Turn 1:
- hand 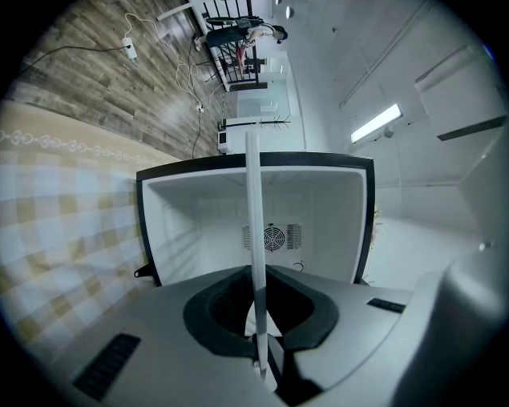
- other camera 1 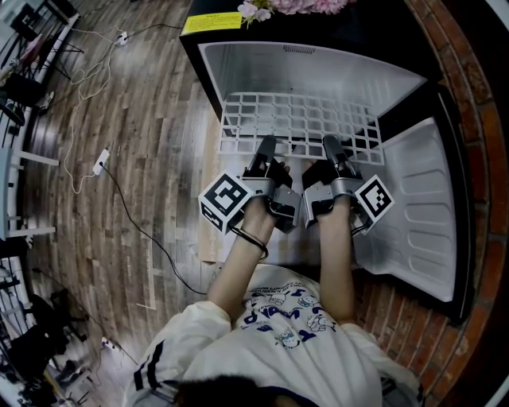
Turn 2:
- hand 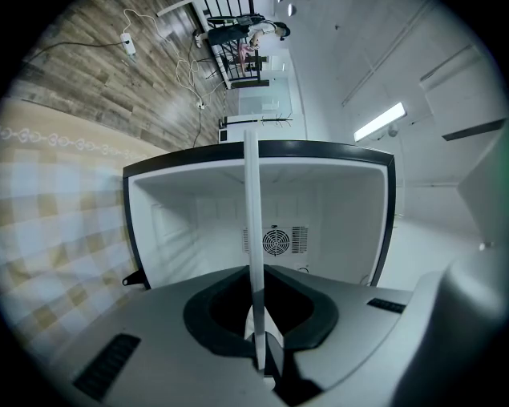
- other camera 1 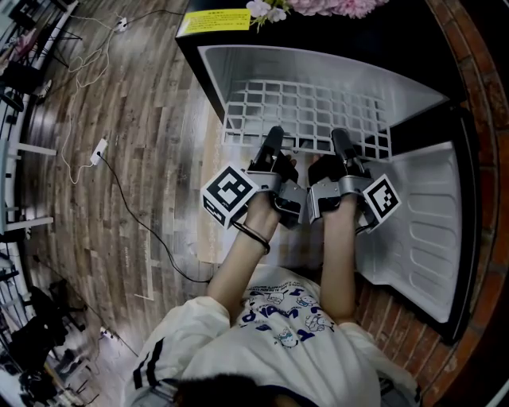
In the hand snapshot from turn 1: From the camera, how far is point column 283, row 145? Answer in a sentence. Point column 283, row 145 has a depth from the camera of 2.85 m.
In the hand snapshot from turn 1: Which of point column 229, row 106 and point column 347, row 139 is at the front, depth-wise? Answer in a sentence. When point column 229, row 106 and point column 347, row 139 are compared by distance to the camera, the closer is point column 347, row 139.
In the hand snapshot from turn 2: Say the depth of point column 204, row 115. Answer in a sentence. Point column 204, row 115 appears at a camera distance of 1.91 m.
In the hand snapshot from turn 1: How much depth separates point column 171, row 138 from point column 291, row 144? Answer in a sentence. Point column 291, row 144 is more remote from the camera than point column 171, row 138 by 1.61 m.
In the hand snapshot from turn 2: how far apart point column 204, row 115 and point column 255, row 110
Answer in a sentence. The distance of point column 204, row 115 from point column 255, row 110 is about 1.64 m.
